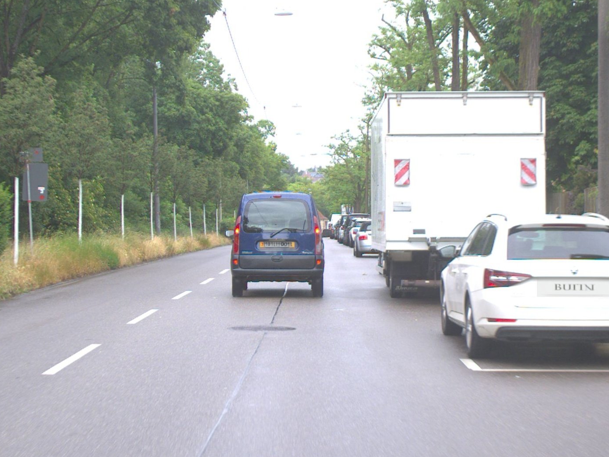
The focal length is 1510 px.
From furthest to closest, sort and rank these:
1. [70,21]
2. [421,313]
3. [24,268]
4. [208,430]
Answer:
1. [70,21]
2. [24,268]
3. [421,313]
4. [208,430]

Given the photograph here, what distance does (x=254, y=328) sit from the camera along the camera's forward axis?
1903 cm

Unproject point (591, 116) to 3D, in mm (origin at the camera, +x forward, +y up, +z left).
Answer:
(48234, 3527, -9119)

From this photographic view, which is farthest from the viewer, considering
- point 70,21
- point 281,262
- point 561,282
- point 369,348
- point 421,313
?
point 70,21

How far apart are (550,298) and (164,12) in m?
42.7

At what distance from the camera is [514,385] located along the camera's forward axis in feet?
42.7

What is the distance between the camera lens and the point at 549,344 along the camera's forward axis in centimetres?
1462

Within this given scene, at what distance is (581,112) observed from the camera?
48.9 meters

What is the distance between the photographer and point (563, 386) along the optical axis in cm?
1391

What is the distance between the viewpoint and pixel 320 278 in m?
25.5

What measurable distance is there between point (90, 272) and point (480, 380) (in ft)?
77.1

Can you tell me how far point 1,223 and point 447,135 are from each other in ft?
27.7

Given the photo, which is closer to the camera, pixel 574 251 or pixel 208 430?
pixel 208 430

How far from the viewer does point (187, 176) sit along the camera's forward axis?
68.9m

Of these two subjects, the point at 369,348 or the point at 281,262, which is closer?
the point at 369,348

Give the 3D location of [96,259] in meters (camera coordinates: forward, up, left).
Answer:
(37.68, -0.76, 5.21)

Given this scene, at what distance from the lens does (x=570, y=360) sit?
577 inches

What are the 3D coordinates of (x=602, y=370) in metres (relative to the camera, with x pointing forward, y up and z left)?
(14.41, -1.34, -2.83)

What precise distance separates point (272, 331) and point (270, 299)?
642cm

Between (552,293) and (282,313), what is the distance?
771cm

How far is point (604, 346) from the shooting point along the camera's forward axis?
14.5m

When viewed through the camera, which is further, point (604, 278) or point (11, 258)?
point (11, 258)

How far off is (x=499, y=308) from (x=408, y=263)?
9325mm
